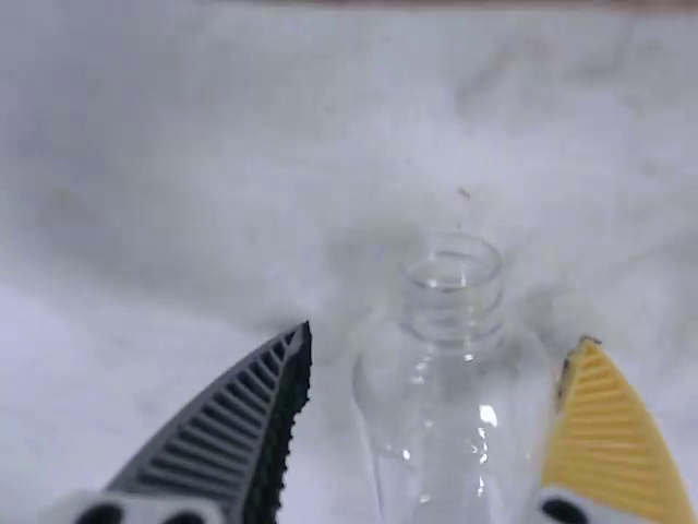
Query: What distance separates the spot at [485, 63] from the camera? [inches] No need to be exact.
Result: 4 inches
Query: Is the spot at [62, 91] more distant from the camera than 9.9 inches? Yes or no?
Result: No
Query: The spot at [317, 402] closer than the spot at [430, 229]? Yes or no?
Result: No
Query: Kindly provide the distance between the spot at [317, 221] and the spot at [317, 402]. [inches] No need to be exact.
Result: 2 inches
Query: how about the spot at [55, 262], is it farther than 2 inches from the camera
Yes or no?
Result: Yes
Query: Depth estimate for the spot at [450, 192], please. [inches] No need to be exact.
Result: 4 inches
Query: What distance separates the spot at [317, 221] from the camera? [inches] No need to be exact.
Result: 4 inches
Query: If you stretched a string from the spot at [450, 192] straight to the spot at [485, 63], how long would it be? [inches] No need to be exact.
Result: 1 inch
